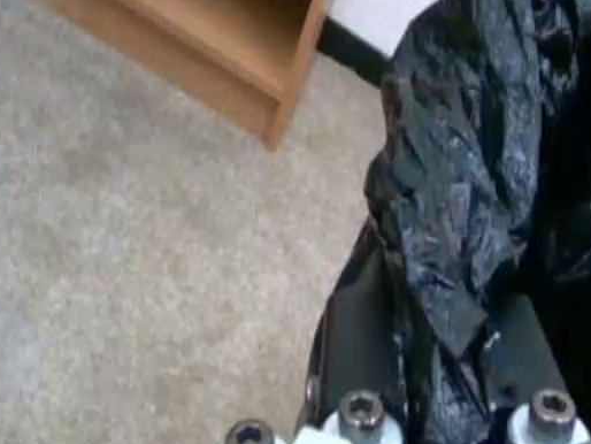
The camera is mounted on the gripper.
Prompt: Answer this for the image: pixel (244, 148) closer to the camera than pixel (87, 318)? (yes/no)
Response: no

Prompt: Answer this for the image: pixel (282, 331) closer to the camera than pixel (24, 392)? (yes/no)
Response: no

Prompt: Answer this for the image: pixel (485, 291) closer to the camera than pixel (98, 296)? (yes/no)
Response: yes

Prompt: Find the distance between pixel (159, 341) and the camera.
Response: That's 52.0 cm.

